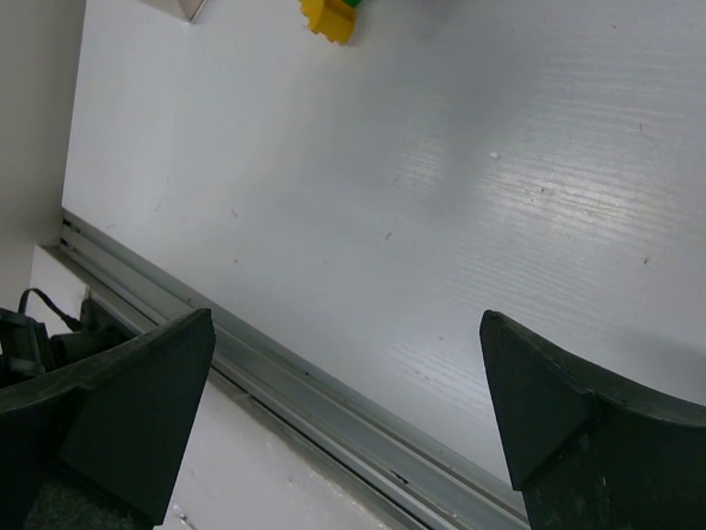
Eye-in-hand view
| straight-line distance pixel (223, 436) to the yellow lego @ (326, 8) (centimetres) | 34.4 |
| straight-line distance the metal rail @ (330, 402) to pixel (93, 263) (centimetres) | 44.0 |
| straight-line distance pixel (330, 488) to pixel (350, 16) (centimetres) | 32.6 |
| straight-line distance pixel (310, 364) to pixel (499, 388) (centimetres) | 23.6 |
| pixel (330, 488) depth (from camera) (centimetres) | 32.6 |
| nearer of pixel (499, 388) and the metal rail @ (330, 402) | pixel (499, 388) |
